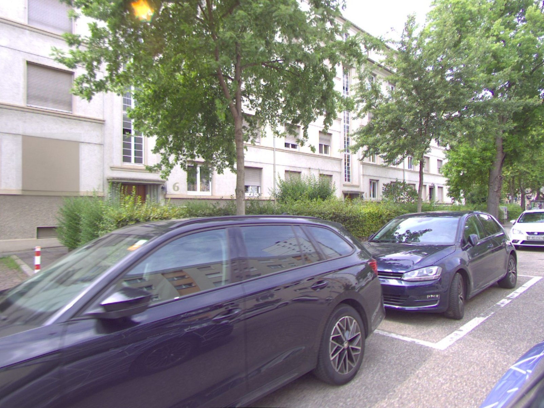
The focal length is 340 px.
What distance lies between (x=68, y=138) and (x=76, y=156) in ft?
2.34

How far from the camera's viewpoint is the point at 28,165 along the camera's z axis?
12395 mm

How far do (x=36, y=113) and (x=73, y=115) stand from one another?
51.2 inches

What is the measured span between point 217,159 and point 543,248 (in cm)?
1202

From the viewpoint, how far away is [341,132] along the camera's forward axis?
26.2 m

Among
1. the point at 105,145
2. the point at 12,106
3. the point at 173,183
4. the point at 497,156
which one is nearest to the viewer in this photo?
the point at 12,106

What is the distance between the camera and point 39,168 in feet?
41.6

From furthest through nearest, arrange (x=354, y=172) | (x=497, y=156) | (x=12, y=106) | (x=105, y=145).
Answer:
(x=354, y=172), (x=497, y=156), (x=105, y=145), (x=12, y=106)

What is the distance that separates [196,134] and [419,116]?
37.4 feet

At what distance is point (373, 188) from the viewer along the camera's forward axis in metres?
29.7

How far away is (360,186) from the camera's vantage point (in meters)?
27.9

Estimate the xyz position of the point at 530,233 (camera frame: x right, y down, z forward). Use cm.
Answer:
(903, 99, 1242)

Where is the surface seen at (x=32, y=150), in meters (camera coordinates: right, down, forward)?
(-9.08, -1.95, 12.20)

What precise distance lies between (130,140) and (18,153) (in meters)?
4.47

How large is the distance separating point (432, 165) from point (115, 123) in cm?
3375

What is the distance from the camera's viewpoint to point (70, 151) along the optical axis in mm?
13132

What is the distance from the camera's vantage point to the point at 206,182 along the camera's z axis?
19.2m

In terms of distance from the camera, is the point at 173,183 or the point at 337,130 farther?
the point at 337,130

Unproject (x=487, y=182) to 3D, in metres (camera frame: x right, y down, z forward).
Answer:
(15.91, -1.53, 26.13)

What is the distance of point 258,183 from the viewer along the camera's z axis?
20.2 metres

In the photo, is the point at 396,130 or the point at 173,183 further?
the point at 173,183

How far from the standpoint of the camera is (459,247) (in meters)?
5.03

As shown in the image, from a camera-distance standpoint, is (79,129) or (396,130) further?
(396,130)
